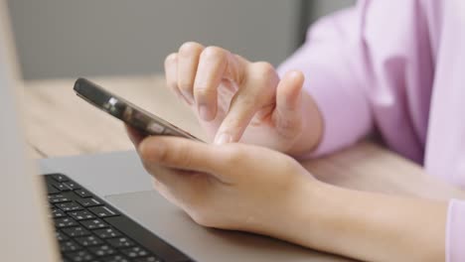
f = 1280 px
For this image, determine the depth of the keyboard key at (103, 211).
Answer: 104.3cm.
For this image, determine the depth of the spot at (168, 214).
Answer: 107.8cm.
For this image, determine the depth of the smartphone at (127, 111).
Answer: 91.0cm.
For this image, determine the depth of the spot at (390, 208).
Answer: 104.9cm.
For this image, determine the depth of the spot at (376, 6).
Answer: 148.1cm.
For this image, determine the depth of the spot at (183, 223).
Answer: 105.9cm.
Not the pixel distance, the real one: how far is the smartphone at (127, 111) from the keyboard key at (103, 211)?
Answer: 15.7cm.
